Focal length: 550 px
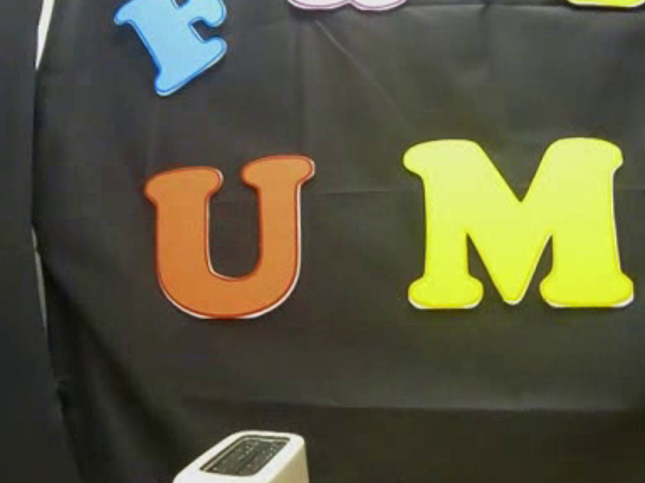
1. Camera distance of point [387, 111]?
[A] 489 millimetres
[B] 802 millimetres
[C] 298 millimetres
[B]
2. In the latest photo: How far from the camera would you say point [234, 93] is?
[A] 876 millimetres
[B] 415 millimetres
[A]
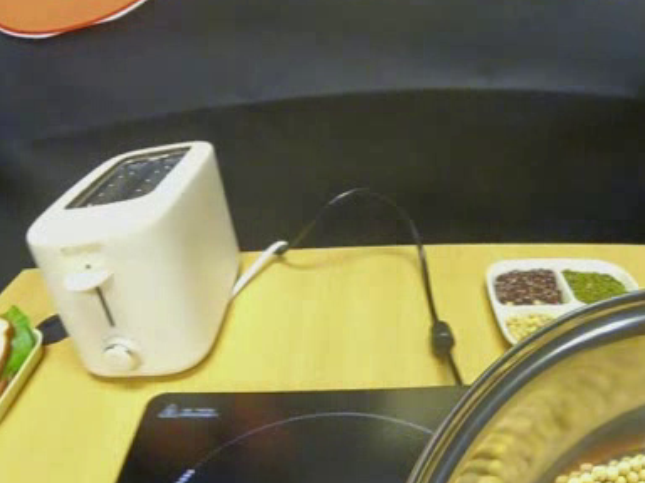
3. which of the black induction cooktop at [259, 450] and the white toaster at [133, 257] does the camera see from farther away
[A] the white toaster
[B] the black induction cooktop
[A]
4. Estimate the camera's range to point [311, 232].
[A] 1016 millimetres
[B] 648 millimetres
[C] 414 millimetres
[B]
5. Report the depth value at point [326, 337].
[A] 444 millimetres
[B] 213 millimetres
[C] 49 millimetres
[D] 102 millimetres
[A]
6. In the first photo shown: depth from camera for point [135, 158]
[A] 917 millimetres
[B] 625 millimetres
[A]
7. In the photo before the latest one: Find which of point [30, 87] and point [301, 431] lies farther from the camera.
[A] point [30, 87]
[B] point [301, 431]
[A]
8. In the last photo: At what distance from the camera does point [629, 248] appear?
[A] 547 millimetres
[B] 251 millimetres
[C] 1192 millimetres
[A]
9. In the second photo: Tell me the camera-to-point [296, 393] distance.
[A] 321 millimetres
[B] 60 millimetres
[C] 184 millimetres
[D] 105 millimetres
[A]
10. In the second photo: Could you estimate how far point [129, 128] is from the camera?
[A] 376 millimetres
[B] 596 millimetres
[B]
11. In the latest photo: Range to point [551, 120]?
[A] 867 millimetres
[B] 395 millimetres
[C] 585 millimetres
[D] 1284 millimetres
[C]
